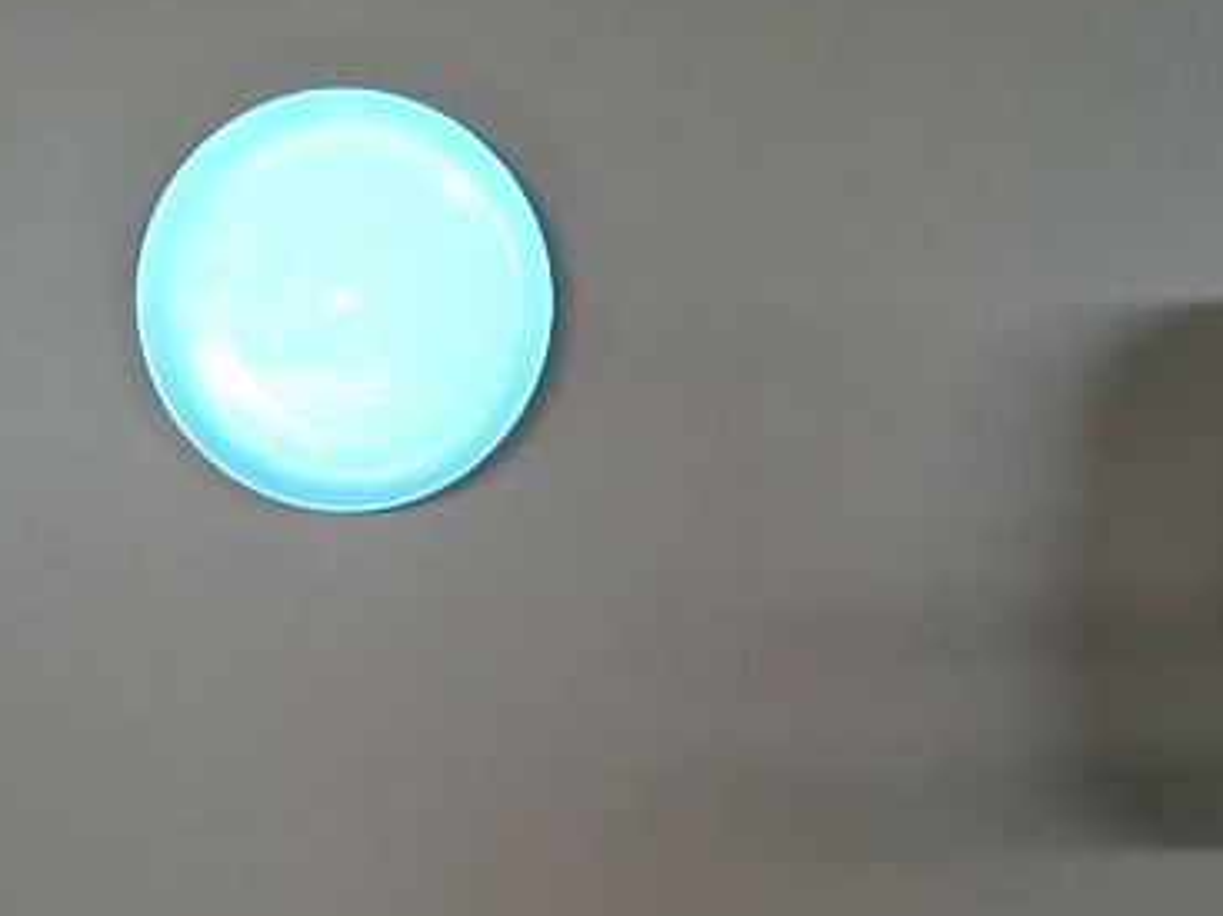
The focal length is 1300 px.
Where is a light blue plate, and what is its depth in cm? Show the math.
Position in the image: (344, 261)
Edges: (344, 91), (344, 511)
Span in pixels = 511 - 91 = 420 px
Physical span ≈ 18.6 cm
Depth = focal length * physical span / span in pixels = 1300 * 18.6 / 420 = 57.6 cm
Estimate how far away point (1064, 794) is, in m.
0.614
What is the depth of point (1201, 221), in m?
0.588
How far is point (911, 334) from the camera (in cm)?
59.3
